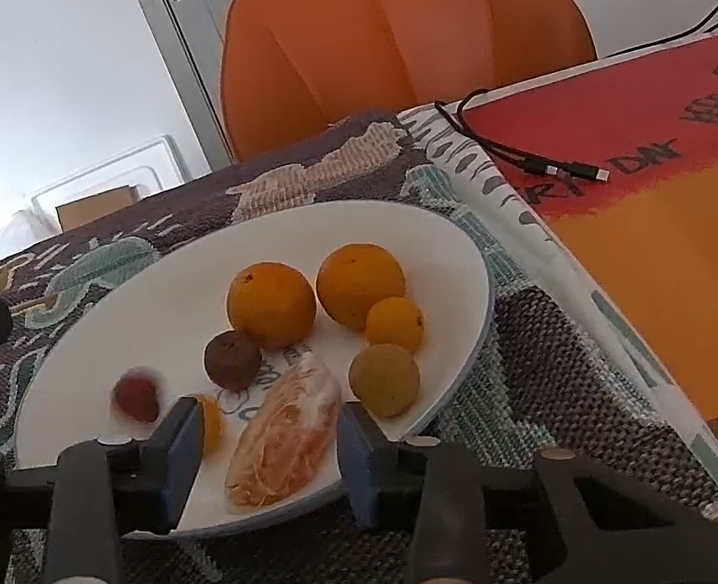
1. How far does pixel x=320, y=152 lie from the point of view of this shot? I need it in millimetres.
516
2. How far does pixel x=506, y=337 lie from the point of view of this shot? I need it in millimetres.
247
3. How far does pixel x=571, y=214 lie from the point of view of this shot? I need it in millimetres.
333
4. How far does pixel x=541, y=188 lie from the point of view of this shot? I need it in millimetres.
367
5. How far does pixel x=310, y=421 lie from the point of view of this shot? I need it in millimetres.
216
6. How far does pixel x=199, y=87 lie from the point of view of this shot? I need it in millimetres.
1630
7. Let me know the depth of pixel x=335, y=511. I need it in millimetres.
200
